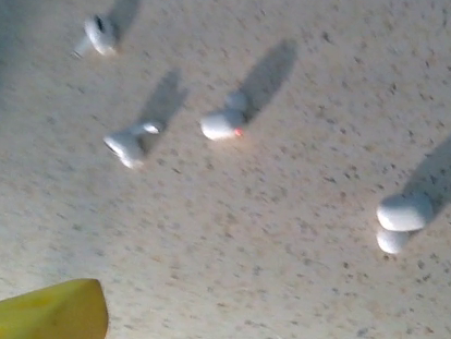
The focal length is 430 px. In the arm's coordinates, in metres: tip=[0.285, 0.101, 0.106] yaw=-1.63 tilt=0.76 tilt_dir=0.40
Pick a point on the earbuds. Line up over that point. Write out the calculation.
Earbuds: at (222, 125)
Where the gripper would land: (383, 267)
Gap right in the image ≈ -0.071 m
Gap up in the image ≈ 0.065 m
Image right, in the arm's axes = (cos(yaw), sin(yaw)) = (cos(-1.63), sin(-1.63)) = (-0.059, -0.998)
Image up, in the arm's axes = (-sin(yaw), cos(yaw)) = (0.998, -0.059)
Move = gap right · image right + gap up · image up = -0.071 · (-0.059, -0.998) + 0.065 · (0.998, -0.059) = (0.069, 0.067) m
Target = tip + move = (0.285, 0.101) + (0.069, 0.067) = (0.354, 0.168) m
Distance to move = √(0.069² + 0.067²) = 0.096 m
Lined up before the move (within 0.02 m)? 0.096 ≥ 0.02, so no
